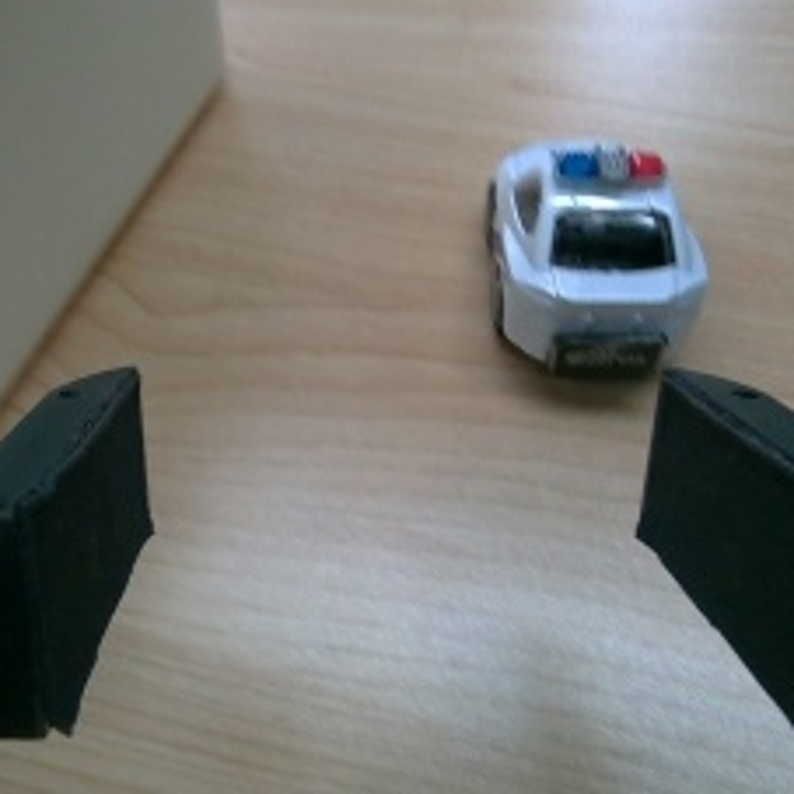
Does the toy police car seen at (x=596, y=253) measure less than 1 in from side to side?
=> no
